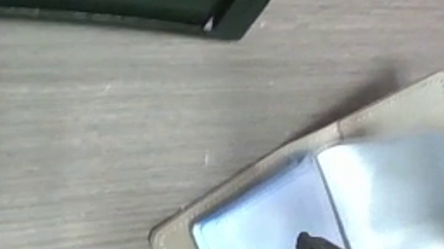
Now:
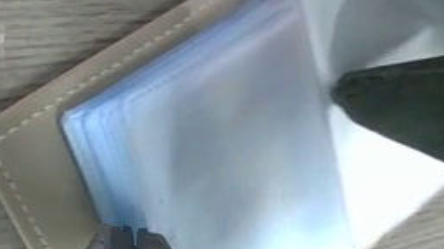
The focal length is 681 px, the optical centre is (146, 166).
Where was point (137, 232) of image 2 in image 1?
moved
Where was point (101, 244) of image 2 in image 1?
on the gripper
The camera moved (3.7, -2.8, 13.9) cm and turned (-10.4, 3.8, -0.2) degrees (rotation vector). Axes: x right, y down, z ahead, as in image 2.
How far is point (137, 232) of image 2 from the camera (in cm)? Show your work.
Match in image 1: it moved, so can't triangulate
Depth by eye ≈ 14.9 cm
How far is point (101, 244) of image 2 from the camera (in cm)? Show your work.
Match in image 1: it moves with the camera, so can't triangulate
Depth by eye ≈ 13.5 cm
